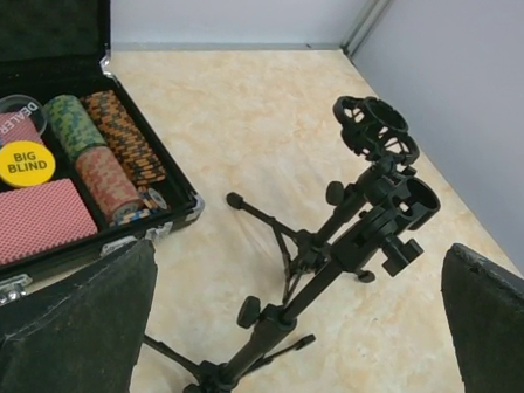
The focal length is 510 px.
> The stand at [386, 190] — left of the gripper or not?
no
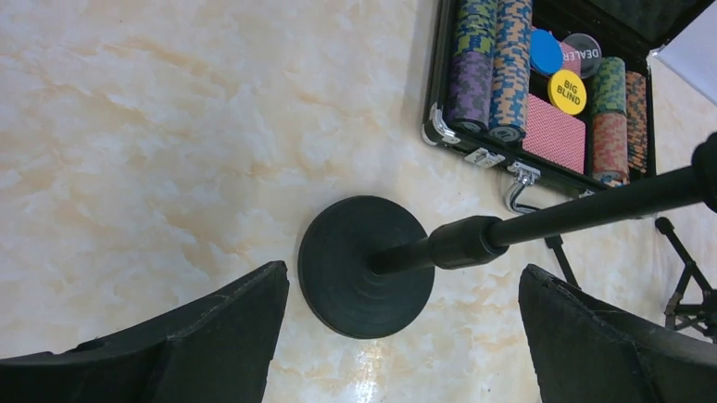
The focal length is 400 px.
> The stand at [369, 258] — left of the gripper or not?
yes
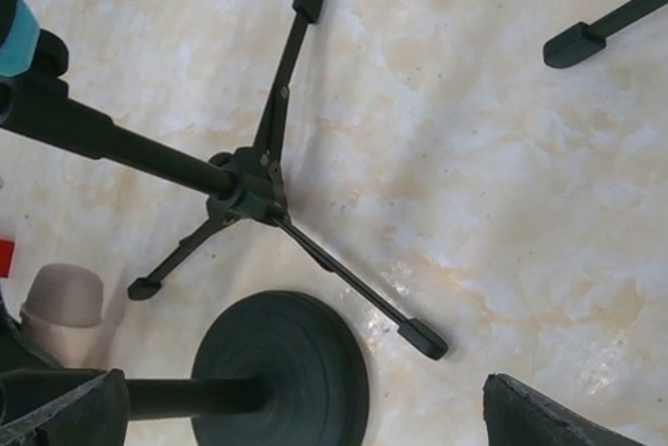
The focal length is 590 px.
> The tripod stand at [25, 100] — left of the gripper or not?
yes
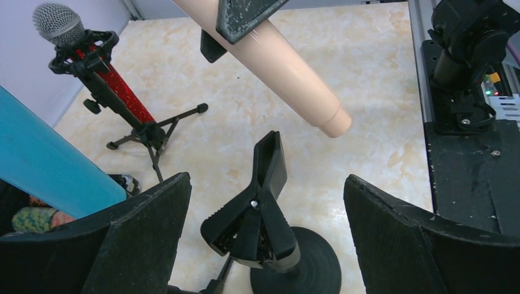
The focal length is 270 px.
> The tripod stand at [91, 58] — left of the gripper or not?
yes
